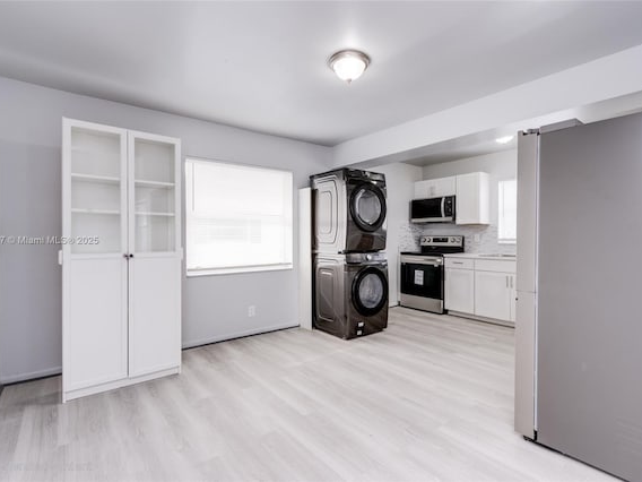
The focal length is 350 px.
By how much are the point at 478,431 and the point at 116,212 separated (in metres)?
2.94

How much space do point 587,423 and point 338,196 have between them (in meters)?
2.85

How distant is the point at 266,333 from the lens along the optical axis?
412 cm

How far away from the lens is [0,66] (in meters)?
2.45

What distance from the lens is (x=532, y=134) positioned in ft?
6.44

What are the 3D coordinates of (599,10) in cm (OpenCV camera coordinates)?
(151, -125, 190)

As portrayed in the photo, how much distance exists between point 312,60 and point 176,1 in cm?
92

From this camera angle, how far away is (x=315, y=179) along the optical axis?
4312 mm

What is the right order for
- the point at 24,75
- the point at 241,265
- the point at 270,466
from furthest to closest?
the point at 241,265, the point at 24,75, the point at 270,466

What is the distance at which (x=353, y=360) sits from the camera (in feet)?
10.6

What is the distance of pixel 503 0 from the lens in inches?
71.4

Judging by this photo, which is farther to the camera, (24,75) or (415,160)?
(415,160)

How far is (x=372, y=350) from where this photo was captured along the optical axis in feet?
11.6

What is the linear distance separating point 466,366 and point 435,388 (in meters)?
0.63

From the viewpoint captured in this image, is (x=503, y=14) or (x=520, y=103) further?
(x=520, y=103)

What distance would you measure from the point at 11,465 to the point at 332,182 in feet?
11.1

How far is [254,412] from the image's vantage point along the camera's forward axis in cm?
227

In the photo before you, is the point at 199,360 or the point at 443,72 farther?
the point at 199,360

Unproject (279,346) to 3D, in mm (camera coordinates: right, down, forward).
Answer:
(-436, 1110, 3634)

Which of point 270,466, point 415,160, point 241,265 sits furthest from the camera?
point 415,160

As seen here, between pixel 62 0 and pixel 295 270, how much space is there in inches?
129

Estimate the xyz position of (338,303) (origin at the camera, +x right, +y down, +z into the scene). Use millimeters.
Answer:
(196, 713, 3949)

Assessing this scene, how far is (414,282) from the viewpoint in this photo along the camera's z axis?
5503 millimetres
